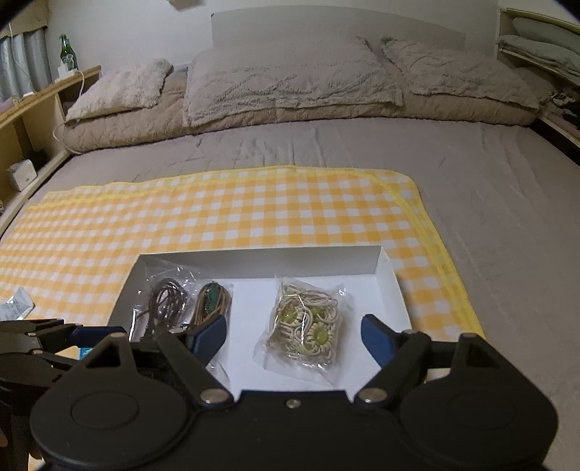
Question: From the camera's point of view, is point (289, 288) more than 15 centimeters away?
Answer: yes

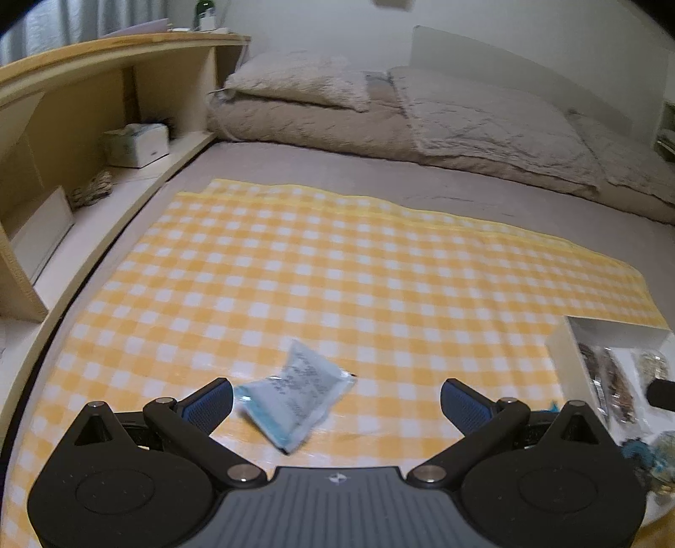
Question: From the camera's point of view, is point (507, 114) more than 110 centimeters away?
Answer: no

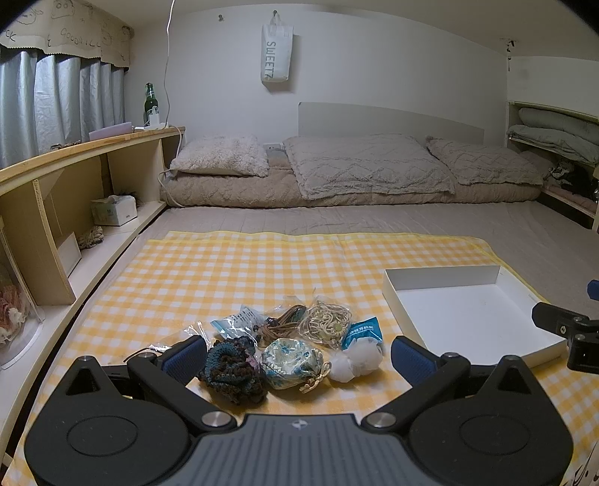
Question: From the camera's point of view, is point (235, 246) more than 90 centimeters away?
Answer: no

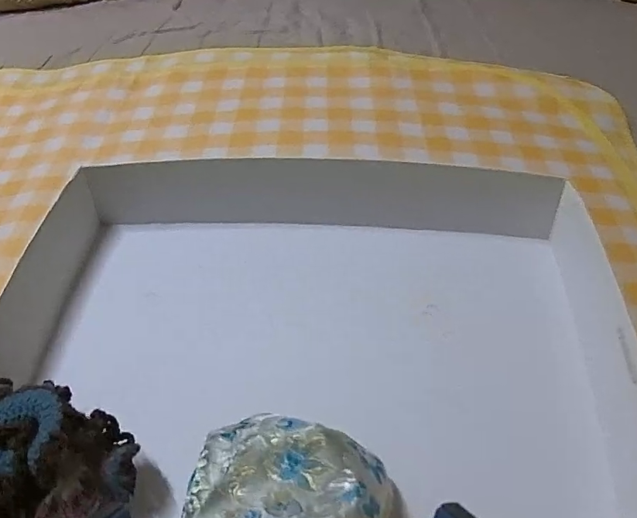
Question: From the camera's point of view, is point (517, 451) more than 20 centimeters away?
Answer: yes

